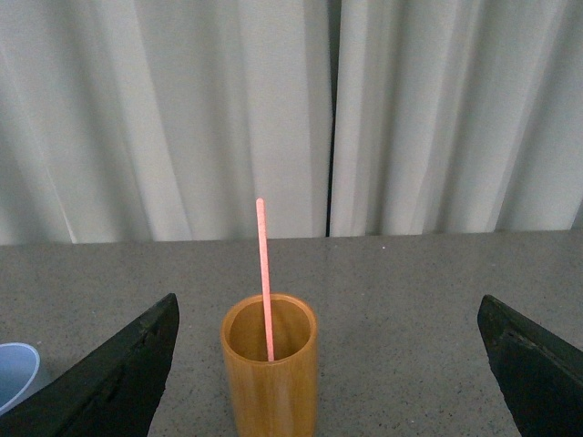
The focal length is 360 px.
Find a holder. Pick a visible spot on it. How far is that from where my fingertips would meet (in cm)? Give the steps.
Where the fingertips would meet: pixel (320, 304), depth ≈ 10.0 cm
Holder: pixel (271, 401), depth ≈ 28.3 cm
Ahead = object depth - fingertip depth = 28.3 - 10.0 = 18.3 cm
Right of the fingertips ≈ -2.5 cm
Down from the fingertips ≈ 11.7 cm
Straight-line distance = √(ahead² + right² + down²) = √(18.3² + (-2.5)² + 11.7²) = 21.9 cm
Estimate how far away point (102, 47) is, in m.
0.522
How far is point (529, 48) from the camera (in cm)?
51.1
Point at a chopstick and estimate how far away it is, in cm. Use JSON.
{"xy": [265, 274], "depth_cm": 32.9}
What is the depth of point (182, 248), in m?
0.646
